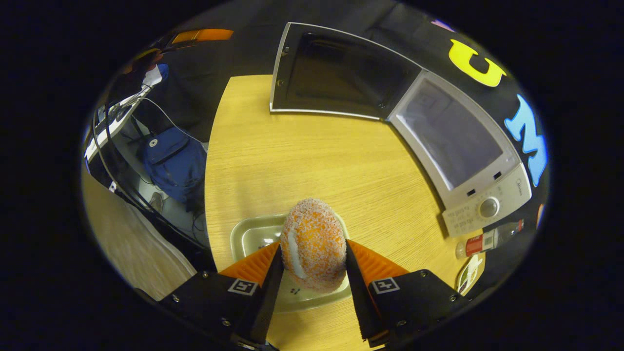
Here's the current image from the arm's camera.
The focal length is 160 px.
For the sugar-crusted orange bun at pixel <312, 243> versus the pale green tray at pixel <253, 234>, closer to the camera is the sugar-crusted orange bun.
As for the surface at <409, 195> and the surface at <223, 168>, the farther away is the surface at <409, 195>.
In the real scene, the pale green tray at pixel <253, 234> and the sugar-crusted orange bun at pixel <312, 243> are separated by 0.129 m, point to point.
